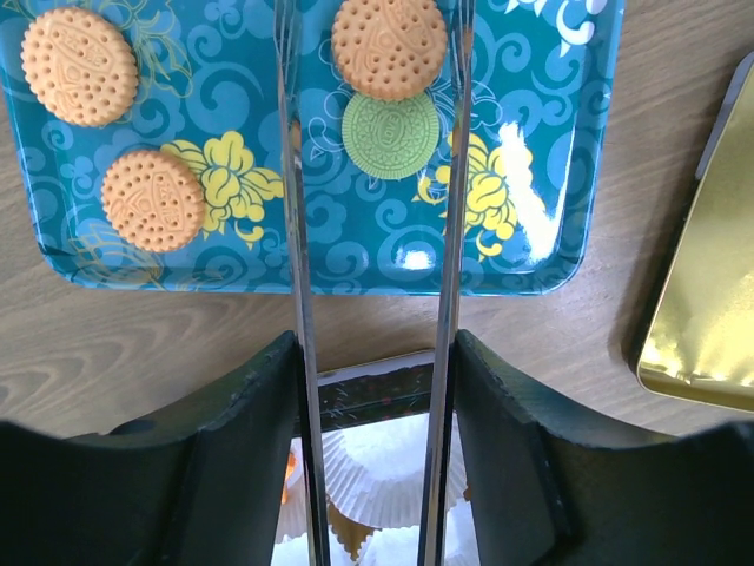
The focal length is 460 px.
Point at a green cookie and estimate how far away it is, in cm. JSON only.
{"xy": [390, 135], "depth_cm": 20.8}
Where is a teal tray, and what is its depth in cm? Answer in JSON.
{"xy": [354, 254], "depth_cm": 23.5}
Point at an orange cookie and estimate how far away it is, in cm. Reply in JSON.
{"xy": [389, 47], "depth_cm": 18.9}
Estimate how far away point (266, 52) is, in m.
0.20
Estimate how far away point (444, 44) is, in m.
0.19
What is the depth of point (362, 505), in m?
0.26
